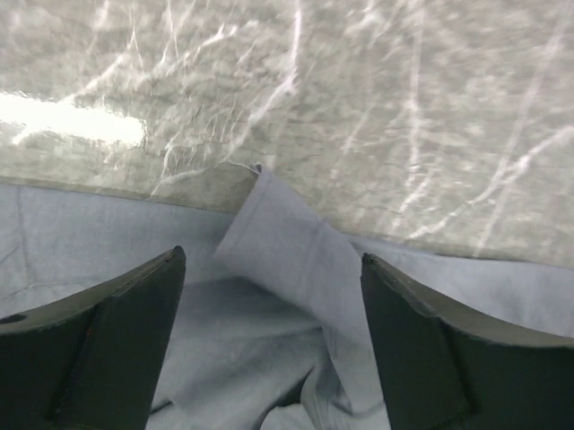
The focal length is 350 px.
How far off is the surface at <326, 66> from whoever took this picture? Give it in meters.
0.261 metres
Distance of the surface at <323, 187> relative to the surface at <451, 371>? Give it in meters.
0.215 metres
Is the surface at <145, 296> or is the surface at <162, 205> the farther one from the camera?
the surface at <162, 205>
Does the surface at <451, 371> or the surface at <186, 354> sit farther from the camera?
the surface at <186, 354>
